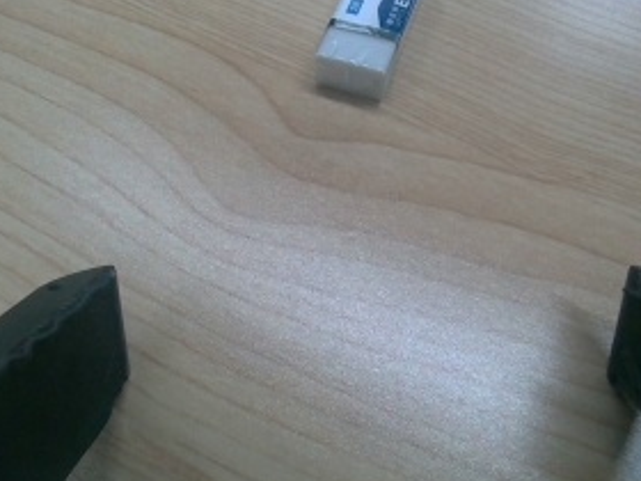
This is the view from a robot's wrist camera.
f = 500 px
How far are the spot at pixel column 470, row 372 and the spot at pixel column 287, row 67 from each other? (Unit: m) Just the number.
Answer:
0.085
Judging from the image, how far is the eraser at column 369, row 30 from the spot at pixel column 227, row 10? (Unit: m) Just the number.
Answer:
0.043
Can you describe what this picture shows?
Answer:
A white eraser in a blue and white sleeve lies on a wooden surface, with the dark tips of a gripper at the left and right edges.
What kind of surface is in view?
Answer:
It is a light brown surface with a visible wood grain.
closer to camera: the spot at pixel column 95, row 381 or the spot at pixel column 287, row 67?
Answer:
spot at pixel column 95, row 381
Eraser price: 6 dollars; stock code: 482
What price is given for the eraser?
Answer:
The price given is 6 dollars.
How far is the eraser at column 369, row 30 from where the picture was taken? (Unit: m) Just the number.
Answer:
0.118
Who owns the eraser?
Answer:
The photo can't tell me who owns it.
